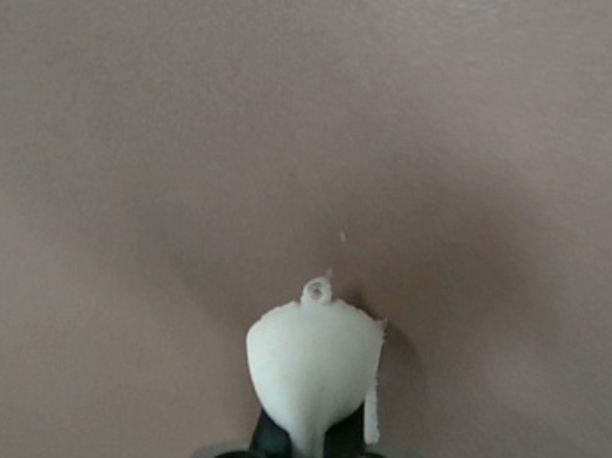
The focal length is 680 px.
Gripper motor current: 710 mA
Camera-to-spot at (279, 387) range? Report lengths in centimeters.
~14.0 centimeters.

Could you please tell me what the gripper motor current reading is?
The gripper motor current reading is 710 mA.

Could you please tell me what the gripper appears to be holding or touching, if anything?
It appears to be holding a pale, off-white rounded object with a tiny loop at its tip.

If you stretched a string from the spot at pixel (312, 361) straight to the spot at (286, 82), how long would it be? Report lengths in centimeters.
~6.8 centimeters.

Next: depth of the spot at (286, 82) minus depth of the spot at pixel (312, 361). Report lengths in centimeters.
~2.4 centimeters.

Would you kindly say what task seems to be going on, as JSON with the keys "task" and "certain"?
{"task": "picking up, carrying or placing an object", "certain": false}

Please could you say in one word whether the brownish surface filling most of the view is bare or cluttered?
Bare

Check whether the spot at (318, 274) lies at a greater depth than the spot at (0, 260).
No.

